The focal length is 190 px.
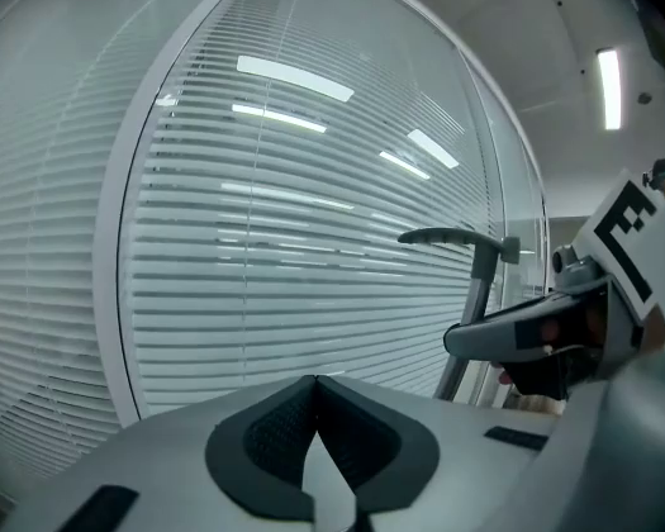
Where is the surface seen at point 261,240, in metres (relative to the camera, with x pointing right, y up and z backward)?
(-0.096, 0.036, -0.249)

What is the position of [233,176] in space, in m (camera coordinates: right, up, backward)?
(-0.130, 0.123, -0.228)

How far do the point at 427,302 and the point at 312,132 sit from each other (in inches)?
16.94

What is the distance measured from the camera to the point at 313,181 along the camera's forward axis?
0.283 metres

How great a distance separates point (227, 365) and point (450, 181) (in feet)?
2.136

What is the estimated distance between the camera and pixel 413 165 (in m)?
0.394

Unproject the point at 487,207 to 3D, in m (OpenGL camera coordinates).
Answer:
(0.589, 0.233, -0.618)

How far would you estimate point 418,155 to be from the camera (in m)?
0.403

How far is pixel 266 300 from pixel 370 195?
253 millimetres

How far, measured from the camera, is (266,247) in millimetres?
253

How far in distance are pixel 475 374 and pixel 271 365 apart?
0.808m

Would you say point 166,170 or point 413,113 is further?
point 413,113

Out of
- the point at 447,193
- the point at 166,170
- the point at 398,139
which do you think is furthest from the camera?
the point at 447,193

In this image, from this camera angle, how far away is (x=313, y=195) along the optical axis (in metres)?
0.284

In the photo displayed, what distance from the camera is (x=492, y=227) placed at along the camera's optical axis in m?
0.642

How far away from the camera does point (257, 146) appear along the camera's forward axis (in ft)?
0.787

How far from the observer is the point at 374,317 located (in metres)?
0.351

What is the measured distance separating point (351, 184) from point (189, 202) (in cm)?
24.8

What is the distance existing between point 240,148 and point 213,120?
59mm

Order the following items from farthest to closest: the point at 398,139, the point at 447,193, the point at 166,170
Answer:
the point at 447,193
the point at 398,139
the point at 166,170

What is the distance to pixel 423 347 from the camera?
0.441 m

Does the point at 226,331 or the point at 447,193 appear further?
the point at 447,193

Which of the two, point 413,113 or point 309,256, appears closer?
point 309,256
